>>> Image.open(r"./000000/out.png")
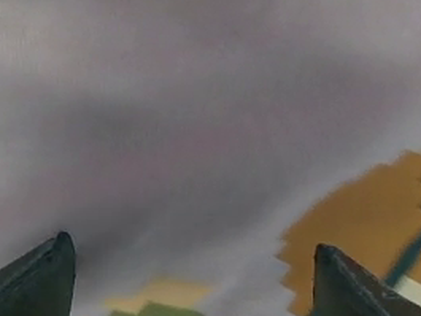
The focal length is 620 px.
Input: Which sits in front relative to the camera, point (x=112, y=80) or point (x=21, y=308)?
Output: point (x=21, y=308)
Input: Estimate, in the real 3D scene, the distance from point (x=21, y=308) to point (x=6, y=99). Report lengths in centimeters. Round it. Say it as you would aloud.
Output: six centimetres
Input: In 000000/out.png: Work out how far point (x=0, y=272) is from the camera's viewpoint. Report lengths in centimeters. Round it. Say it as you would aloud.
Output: twelve centimetres
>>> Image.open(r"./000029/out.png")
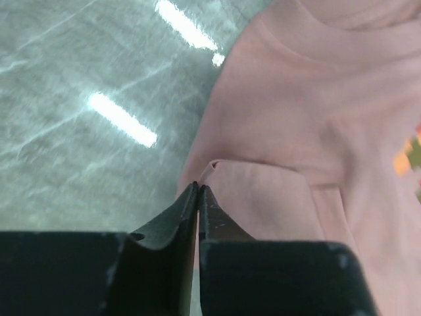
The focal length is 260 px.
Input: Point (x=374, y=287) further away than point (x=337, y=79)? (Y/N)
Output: Y
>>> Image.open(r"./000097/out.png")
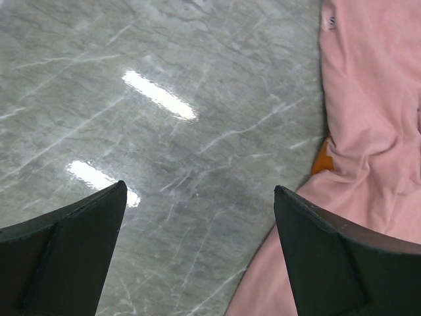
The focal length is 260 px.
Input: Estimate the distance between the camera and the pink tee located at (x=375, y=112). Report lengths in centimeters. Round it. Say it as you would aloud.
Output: twenty-eight centimetres
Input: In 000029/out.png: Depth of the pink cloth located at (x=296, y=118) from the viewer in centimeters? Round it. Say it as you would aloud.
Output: nineteen centimetres
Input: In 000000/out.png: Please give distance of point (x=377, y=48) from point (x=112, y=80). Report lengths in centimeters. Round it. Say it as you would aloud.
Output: seven centimetres
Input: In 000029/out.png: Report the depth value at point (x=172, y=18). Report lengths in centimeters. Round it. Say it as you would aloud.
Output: sixteen centimetres
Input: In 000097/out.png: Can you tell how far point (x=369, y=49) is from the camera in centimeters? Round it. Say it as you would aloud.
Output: twenty-six centimetres
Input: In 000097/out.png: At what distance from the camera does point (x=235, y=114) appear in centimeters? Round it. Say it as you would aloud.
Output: twenty-seven centimetres
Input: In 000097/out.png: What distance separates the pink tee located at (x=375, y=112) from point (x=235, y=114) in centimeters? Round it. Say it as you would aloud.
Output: fifteen centimetres
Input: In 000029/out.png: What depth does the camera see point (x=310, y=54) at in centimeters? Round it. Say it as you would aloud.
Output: seventeen centimetres
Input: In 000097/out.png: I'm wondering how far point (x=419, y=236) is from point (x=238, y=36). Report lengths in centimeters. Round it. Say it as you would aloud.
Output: thirty-four centimetres
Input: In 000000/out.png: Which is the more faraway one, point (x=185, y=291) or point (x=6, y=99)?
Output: point (x=185, y=291)
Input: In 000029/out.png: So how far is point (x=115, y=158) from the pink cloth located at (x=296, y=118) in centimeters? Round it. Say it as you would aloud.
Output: fourteen centimetres
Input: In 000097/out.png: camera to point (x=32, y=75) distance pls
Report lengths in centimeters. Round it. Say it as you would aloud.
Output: twenty-four centimetres
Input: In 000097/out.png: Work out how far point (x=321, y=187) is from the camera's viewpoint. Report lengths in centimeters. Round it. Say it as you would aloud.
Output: twenty-seven centimetres
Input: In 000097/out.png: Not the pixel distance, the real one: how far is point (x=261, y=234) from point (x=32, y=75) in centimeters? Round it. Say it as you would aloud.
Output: twenty-nine centimetres
